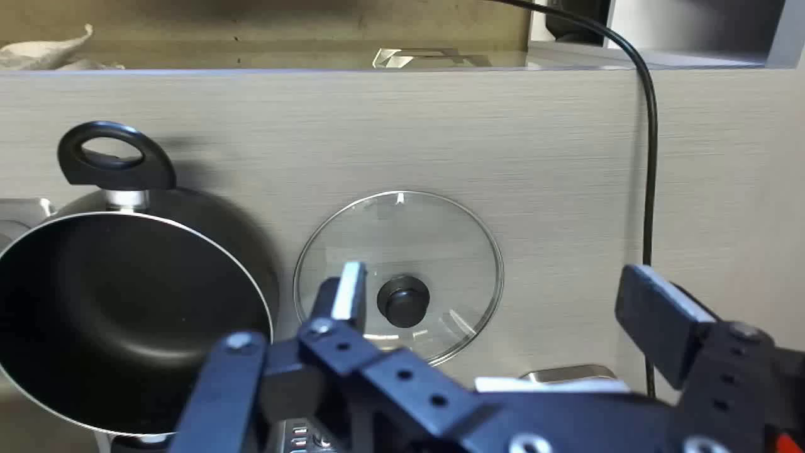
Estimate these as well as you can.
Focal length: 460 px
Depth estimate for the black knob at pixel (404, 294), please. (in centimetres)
Its depth is about 49.1 centimetres.
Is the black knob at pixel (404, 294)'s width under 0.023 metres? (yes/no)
no
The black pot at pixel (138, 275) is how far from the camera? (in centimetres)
Roughly 50.6 centimetres from the viewpoint.
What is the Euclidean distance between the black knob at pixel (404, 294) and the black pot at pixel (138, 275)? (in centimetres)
That's roughly 29.1 centimetres.
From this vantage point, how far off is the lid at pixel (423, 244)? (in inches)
Around 20.9 inches.
